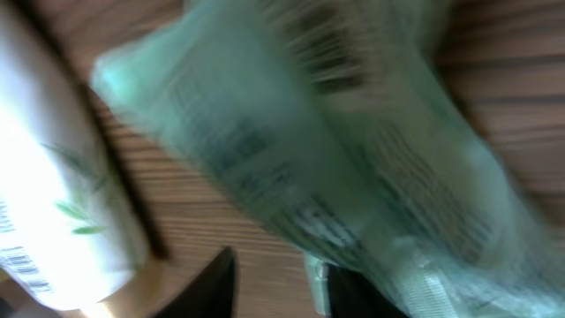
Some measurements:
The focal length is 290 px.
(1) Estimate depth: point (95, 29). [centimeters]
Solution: 10.1 centimetres
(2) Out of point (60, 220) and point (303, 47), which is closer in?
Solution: Point (303, 47)
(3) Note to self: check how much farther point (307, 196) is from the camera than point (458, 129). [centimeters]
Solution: 2.2 centimetres
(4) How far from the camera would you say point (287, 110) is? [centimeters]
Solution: 9.2 centimetres
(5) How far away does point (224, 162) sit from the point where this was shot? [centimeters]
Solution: 10.7 centimetres
